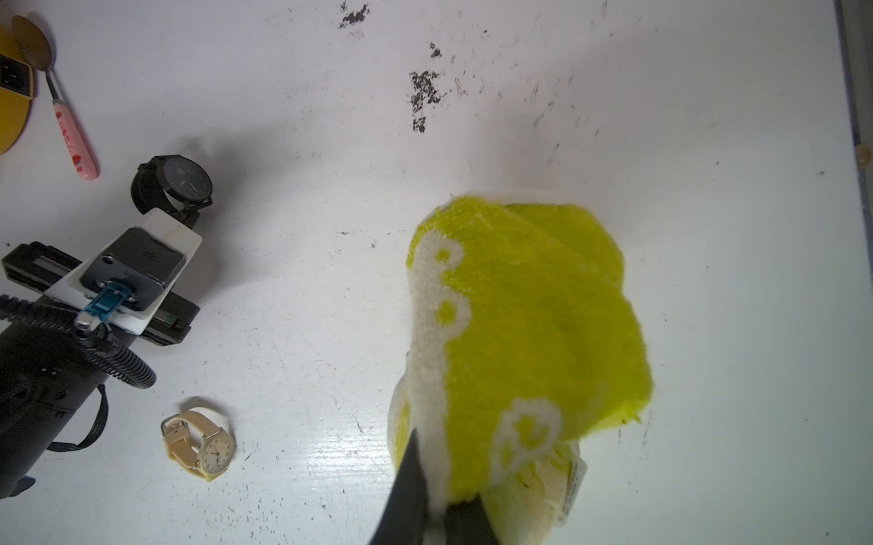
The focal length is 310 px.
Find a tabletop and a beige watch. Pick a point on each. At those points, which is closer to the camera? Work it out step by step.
Tabletop: at (709, 283), depth ≈ 22.1 cm
Beige watch: at (203, 445), depth ≈ 27.4 cm
Depths: 22.1 < 27.4
Closer to the camera: tabletop
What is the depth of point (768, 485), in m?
0.217
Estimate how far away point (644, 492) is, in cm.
23.3
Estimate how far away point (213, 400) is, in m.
0.303
